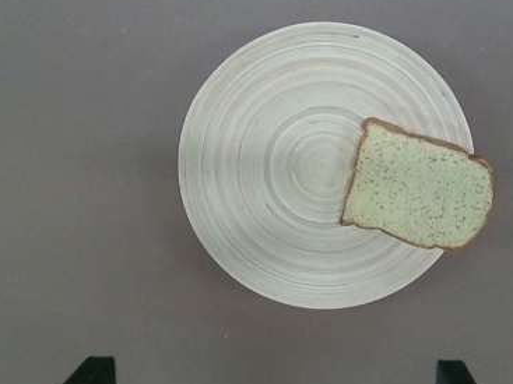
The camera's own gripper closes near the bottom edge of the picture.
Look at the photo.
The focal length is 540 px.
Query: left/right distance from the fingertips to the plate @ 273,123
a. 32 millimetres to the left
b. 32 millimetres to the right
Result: a. 32 millimetres to the left
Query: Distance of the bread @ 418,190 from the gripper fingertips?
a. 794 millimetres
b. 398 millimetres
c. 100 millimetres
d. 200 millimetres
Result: b. 398 millimetres
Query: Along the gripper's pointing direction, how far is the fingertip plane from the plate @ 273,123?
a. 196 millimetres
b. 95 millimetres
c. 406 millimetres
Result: c. 406 millimetres
